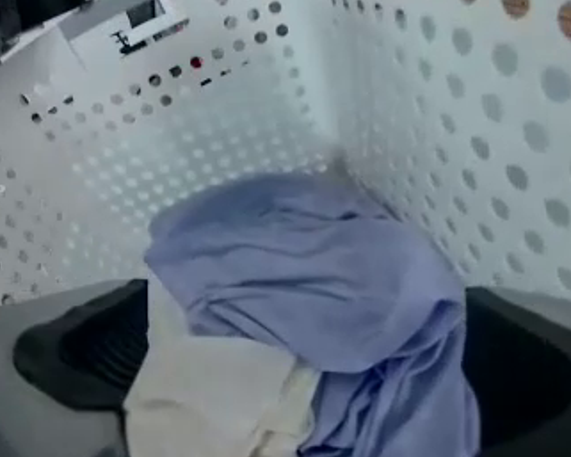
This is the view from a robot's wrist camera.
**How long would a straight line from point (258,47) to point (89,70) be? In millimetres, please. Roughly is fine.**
115 mm or so.

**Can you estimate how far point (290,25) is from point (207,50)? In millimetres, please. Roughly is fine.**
They're about 60 mm apart.

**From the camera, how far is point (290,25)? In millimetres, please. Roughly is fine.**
The depth is 147 mm.

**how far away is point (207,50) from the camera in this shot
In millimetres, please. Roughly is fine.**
Around 146 mm.

